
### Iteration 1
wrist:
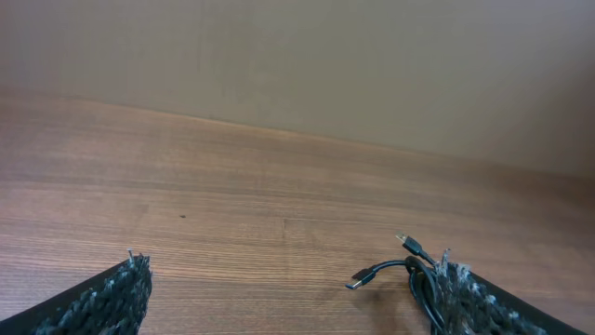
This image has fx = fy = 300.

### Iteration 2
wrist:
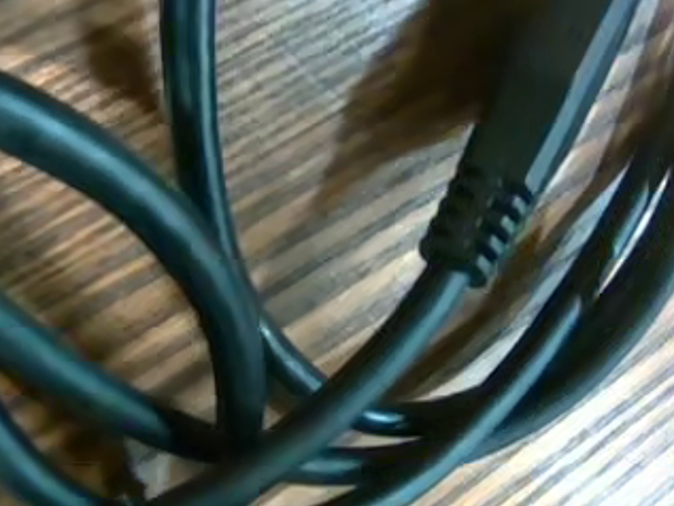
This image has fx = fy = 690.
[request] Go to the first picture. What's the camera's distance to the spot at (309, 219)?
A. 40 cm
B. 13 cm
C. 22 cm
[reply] A
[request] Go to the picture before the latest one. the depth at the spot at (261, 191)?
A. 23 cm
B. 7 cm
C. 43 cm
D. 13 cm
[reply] C
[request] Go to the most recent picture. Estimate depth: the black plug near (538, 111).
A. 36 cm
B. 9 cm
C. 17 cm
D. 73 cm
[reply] B
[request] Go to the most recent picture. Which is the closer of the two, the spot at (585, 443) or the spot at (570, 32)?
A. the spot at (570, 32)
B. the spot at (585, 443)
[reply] A
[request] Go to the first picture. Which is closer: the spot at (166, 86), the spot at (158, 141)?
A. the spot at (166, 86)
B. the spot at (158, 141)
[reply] B
